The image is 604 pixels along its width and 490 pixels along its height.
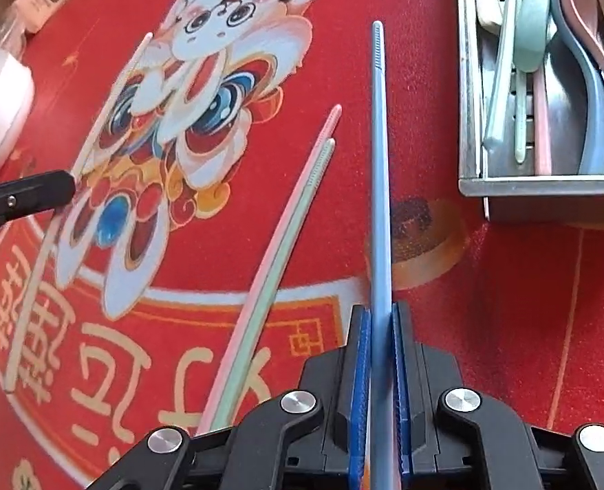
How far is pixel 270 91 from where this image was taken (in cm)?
25.8

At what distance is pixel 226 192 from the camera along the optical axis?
240mm

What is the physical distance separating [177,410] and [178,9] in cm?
36.5

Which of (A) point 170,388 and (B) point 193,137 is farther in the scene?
(B) point 193,137

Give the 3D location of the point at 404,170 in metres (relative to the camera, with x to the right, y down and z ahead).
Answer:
(0.048, -0.036, 0.196)

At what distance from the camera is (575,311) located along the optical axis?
0.459 ft

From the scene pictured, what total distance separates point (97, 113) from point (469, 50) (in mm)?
335

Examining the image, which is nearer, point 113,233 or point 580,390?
point 580,390

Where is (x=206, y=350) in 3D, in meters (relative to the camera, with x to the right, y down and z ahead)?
(-0.050, 0.053, 0.208)

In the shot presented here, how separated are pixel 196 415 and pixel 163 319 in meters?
0.057

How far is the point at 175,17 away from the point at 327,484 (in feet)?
1.378

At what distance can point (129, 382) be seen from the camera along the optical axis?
0.224 metres

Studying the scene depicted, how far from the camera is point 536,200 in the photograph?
141mm

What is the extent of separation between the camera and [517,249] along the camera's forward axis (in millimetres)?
159

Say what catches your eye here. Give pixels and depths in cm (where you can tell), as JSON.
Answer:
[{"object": "blue chopstick", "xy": [378, 146]}, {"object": "metal utensil tray", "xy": [585, 181], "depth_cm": 11.8}, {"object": "pink chopstick", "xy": [287, 210], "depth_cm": 21.1}, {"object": "green chopstick", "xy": [283, 253], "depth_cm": 20.4}]

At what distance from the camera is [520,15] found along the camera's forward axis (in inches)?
6.80

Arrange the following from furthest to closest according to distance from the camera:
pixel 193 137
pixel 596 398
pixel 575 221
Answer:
pixel 193 137 > pixel 575 221 > pixel 596 398

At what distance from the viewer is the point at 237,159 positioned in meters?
0.247
